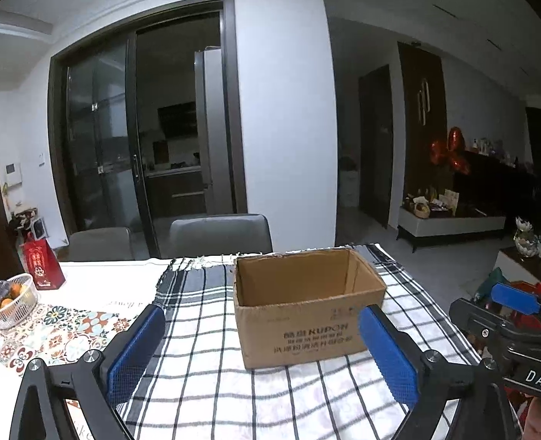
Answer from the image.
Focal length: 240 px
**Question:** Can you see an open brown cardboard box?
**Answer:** Yes

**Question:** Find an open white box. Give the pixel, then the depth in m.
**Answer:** There isn't an open white box in this view.

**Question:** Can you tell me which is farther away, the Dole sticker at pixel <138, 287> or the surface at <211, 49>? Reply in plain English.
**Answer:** I can't tell, because I don't see any Dole sticker.

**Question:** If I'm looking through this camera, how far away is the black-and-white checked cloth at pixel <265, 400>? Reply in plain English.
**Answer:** In camera coordinates, the black-and-white checked cloth at pixel <265, 400> has a depth of 0.29 m.

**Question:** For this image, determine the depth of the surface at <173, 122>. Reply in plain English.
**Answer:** The surface at <173, 122> appears at a camera distance of 3.23 m.

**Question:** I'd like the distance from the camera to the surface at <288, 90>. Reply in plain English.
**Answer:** Relative to the camera, the surface at <288, 90> sits at a depth of 1.28 m.

